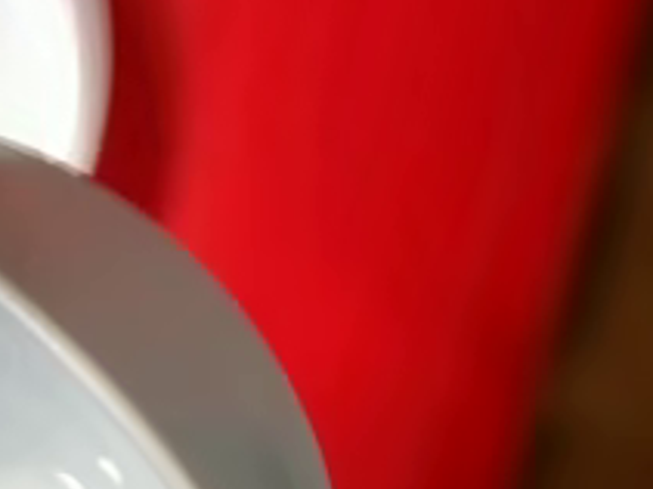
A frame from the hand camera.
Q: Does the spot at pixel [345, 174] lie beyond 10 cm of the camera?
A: Yes
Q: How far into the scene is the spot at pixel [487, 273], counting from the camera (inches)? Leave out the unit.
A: 9.6
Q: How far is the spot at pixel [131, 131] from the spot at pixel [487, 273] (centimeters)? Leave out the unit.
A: 9.5
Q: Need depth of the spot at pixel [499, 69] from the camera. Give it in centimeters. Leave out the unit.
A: 24.6
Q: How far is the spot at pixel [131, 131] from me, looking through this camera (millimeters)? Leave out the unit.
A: 253
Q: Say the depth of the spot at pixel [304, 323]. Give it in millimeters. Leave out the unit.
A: 247
